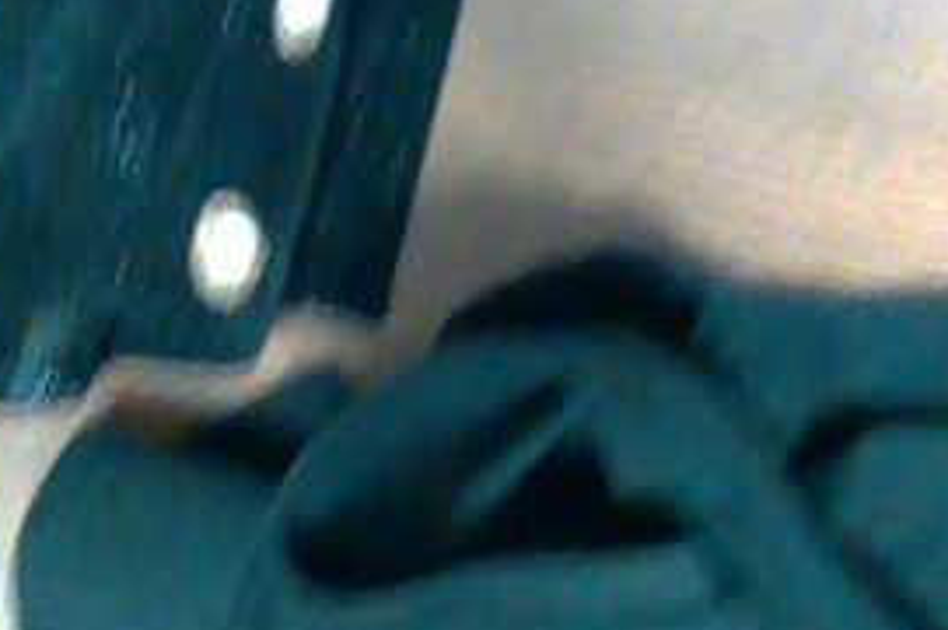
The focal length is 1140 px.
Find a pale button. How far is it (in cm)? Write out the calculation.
Location: (225, 236)
Edges: (227, 190), (227, 309)
Span in the image = 309 - 190 = 119 px
Real span: about 2.9 cm
Distance = focal length * real span / span in the image = 1140 * 2.9 / 119 = 27.8 cm
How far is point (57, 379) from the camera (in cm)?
30.0
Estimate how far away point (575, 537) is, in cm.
27.4
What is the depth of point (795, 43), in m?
0.362
